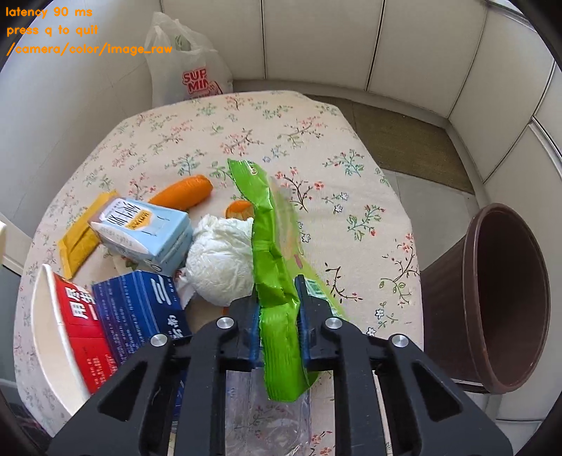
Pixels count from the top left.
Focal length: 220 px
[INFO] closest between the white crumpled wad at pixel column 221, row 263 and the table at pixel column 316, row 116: white crumpled wad
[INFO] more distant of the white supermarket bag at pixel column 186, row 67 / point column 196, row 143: white supermarket bag at pixel column 186, row 67
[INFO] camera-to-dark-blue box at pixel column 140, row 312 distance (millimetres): 117
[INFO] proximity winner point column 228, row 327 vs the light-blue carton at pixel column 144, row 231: point column 228, row 327
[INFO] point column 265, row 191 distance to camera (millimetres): 109
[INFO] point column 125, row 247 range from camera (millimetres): 152
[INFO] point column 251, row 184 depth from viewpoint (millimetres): 111
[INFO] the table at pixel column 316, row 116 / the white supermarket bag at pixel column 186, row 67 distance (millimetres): 550
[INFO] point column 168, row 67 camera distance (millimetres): 490
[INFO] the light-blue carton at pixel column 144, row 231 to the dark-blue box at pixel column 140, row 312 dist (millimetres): 71
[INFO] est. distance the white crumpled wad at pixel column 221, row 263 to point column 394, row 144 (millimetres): 749
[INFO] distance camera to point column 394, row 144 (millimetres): 653
